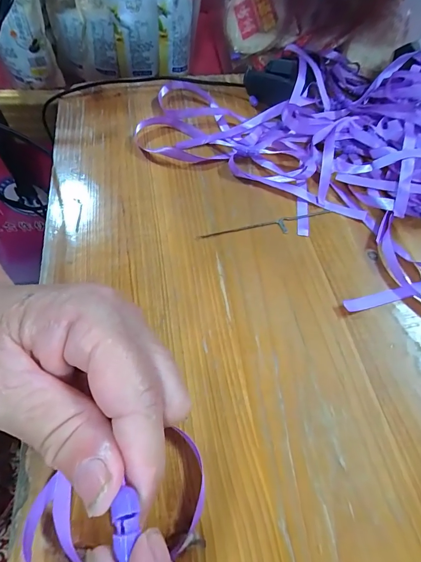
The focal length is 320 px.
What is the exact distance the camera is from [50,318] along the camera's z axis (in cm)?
11.5

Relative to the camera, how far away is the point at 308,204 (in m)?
0.298

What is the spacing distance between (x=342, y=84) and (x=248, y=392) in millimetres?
418

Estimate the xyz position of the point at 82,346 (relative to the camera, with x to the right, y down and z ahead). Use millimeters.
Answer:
(-45, 23, 113)

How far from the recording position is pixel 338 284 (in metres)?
0.258

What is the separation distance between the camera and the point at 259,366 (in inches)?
8.65

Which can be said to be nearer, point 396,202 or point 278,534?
point 278,534

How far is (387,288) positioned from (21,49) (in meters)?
0.503

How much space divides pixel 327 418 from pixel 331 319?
70 mm

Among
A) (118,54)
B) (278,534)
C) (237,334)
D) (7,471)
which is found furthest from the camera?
(118,54)

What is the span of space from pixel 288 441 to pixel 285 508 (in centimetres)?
3.4

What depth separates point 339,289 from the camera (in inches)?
10.07

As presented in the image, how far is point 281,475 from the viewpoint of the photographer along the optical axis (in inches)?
7.38

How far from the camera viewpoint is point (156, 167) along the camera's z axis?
12.62 inches

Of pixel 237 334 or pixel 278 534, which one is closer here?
pixel 278 534

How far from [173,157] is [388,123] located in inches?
8.90

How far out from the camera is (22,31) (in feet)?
1.281

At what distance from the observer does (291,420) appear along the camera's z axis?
0.202m

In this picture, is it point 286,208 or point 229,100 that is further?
point 229,100

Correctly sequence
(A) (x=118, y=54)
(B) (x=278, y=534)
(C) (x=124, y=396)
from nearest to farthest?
(C) (x=124, y=396), (B) (x=278, y=534), (A) (x=118, y=54)

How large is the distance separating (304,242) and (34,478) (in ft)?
0.825

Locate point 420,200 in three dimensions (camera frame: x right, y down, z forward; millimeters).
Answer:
(186, -71, 287)

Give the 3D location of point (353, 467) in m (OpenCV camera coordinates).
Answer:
(0.084, 0.110, 0.191)
